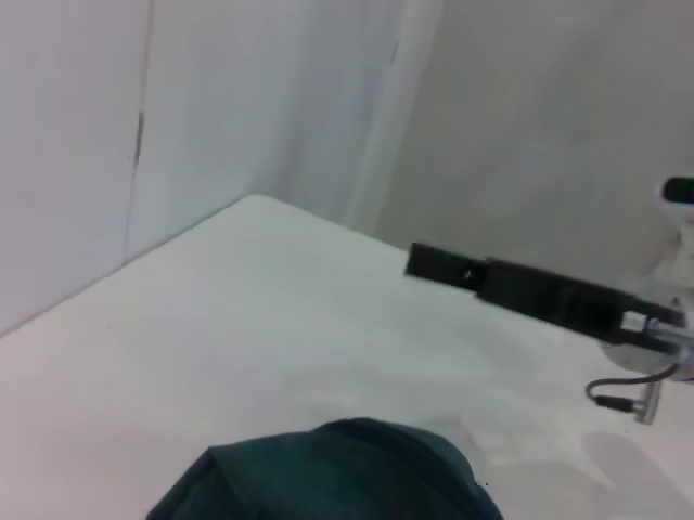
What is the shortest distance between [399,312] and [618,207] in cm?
107.5

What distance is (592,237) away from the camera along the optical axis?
1.594 metres

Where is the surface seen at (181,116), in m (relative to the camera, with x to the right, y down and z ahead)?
(-0.142, -0.132, 0.595)

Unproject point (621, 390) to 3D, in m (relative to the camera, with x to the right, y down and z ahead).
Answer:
(0.274, 0.124, 0.649)

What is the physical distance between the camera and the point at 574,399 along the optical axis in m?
0.614

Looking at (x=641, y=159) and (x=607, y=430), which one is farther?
(x=641, y=159)

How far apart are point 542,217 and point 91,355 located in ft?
4.308

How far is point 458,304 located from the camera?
0.716 meters

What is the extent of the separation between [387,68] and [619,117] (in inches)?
23.33

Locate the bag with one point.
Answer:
[335,477]

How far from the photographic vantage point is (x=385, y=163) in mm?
1535

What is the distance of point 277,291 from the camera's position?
0.641 m

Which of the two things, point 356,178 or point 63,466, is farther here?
point 356,178

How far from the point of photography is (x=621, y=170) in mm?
1516

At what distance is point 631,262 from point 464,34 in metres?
0.672

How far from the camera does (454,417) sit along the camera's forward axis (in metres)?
0.543

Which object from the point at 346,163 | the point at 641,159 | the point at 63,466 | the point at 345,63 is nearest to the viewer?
the point at 63,466

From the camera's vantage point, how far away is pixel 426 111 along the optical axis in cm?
158.3
